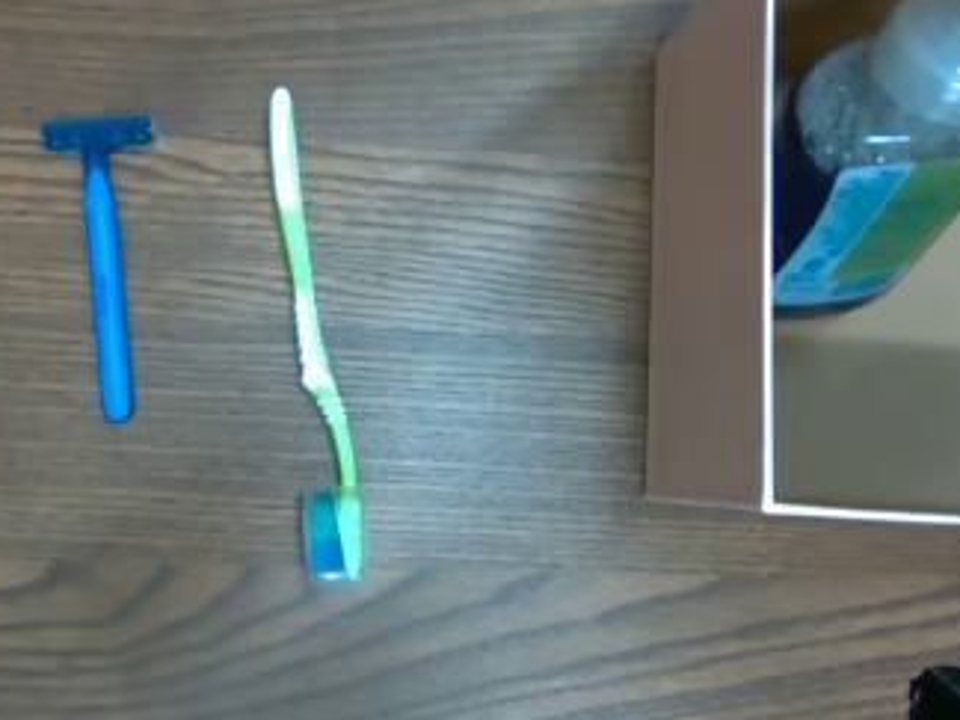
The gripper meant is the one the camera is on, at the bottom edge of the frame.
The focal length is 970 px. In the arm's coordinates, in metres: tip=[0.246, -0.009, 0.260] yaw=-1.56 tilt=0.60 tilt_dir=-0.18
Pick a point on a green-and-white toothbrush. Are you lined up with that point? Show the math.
Green-and-white toothbrush: pixel (333, 505)
Going straight down, the gripper lands at: (341, 540)
Error right in the image ~ -0.004 m
Error up in the image ~ 0.013 m
Image right, in the arm's axes = (cos(yaw), sin(yaw)) = (cos(-1.56), sin(-1.56)) = (0.011, -1.000)
Image up, in the arm's axes = (-sin(yaw), cos(yaw)) = (1.000, 0.011)
Move = error right * image right + error up * image up = -0.004 * (0.011, -1.000) + 0.013 * (1.000, 0.011) = (0.013, 0.004) m
New position = tip + move = (0.246, -0.009) + (0.013, 0.004) = (0.259, -0.005) m
Distance to move = sqrt(0.013**2 + 0.004**2) = 0.014 m
Lined up (within 0.02 m)? 0.014 < 0.02, so yes
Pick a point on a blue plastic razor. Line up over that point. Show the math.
Blue plastic razor: pixel (96, 137)
Going straight down, the gripper lands at: (341, 540)
Error right in the image ~ -0.096 m
Error up in the image ~ 0.148 m
Image right, in the arm's axes = (cos(yaw), sin(yaw)) = (cos(-1.56), sin(-1.56)) = (0.011, -1.000)
Image up, in the arm's axes = (-sin(yaw), cos(yaw)) = (1.000, 0.011)
Move = error right * image right + error up * image up = -0.096 * (0.011, -1.000) + 0.148 * (1.000, 0.011) = (0.147, 0.098) m
New position = tip + move = (0.246, -0.009) + (0.147, 0.098) = (0.393, 0.089) m
Distance to move = sqrt(0.147**2 + 0.098**2) = 0.177 m
Lined up to begin with (within 0.02 m)? 0.177 >= 0.02, so no
